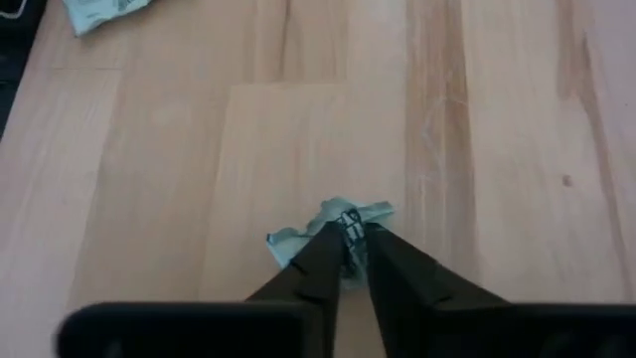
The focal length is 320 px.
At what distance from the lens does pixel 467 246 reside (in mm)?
88

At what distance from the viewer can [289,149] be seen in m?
0.087

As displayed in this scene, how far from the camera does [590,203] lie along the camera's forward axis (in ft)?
0.277

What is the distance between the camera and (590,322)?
34 millimetres

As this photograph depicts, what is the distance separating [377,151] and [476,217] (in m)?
0.034

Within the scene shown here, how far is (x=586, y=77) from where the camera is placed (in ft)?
0.303

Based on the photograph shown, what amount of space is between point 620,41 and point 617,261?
62mm

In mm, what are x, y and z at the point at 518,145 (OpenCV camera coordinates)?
(55, -10, 88)

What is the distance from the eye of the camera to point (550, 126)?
8.9cm

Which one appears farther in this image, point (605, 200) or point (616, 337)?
point (605, 200)

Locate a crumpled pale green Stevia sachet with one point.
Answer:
(342, 224)

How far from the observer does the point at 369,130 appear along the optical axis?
8.7 centimetres

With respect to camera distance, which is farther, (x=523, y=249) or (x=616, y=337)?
(x=523, y=249)

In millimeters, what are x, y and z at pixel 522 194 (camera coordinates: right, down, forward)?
(54, 4, 85)

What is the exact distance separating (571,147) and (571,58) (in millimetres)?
28

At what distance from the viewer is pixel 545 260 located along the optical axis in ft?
0.272

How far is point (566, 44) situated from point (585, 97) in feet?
0.055
